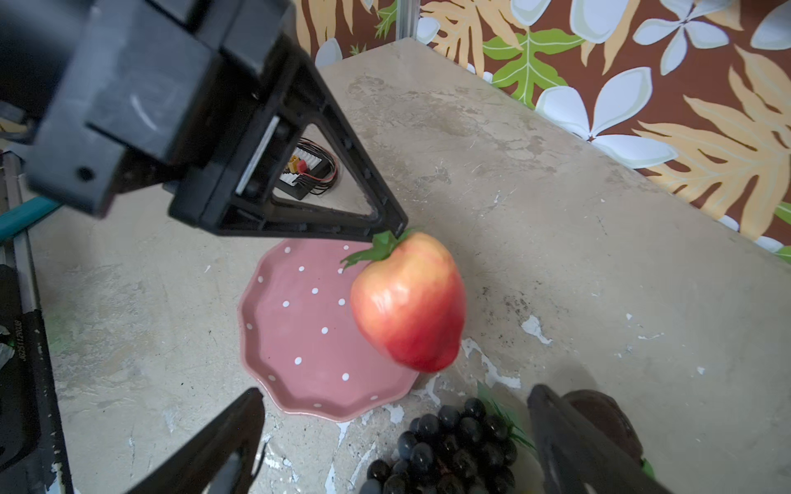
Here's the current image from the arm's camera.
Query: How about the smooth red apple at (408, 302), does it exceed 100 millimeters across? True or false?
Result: False
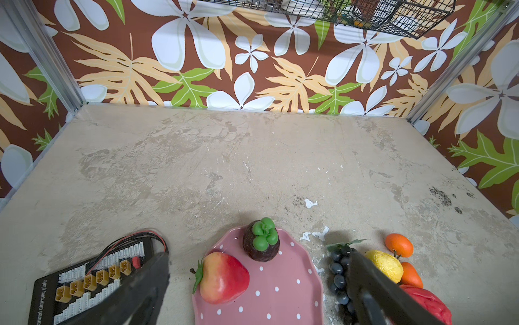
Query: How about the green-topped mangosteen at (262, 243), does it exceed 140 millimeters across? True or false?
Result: False
